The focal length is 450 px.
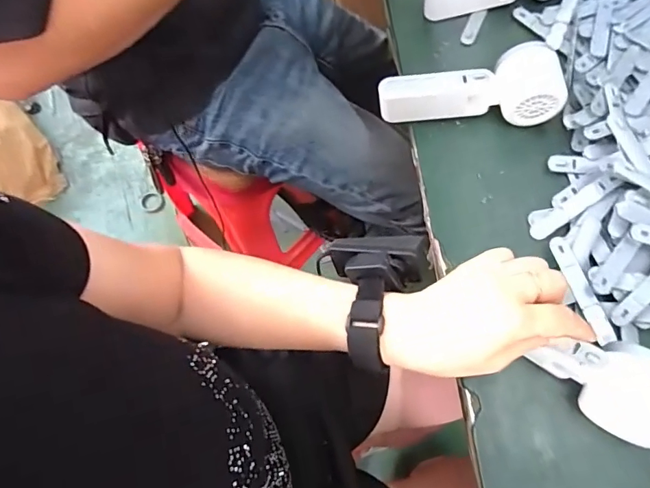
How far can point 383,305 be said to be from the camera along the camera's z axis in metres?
0.310

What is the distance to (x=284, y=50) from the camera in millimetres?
690

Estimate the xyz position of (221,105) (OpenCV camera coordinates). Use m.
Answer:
(-0.137, -0.190, 0.647)

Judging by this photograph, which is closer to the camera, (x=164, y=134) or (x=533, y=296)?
(x=533, y=296)

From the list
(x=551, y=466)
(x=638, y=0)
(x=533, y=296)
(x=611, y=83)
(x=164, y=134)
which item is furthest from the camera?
(x=164, y=134)

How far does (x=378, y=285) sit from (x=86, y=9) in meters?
0.348

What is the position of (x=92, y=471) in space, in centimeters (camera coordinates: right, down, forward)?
(-10.5, 10.4, 22.2)

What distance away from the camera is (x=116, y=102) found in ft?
2.091

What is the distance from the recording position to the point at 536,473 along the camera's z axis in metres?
0.314

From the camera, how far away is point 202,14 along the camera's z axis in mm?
580

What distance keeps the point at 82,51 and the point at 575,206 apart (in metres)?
0.467

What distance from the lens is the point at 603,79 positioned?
401 mm

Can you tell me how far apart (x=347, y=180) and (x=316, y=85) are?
15.4 cm

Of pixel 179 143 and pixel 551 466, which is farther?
pixel 179 143

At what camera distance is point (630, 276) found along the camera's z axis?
0.338 m

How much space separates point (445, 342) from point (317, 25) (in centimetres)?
67.5

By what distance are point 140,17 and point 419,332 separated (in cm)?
39.3

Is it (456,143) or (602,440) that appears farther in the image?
(456,143)

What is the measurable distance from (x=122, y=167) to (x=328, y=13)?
820mm

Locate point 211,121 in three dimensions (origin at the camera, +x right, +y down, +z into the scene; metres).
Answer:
(-0.150, -0.167, 0.648)

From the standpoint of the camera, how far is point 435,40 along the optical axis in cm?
47.9

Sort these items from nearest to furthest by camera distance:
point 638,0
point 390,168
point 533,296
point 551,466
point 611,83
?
1. point 533,296
2. point 551,466
3. point 611,83
4. point 638,0
5. point 390,168

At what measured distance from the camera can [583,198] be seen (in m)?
0.375
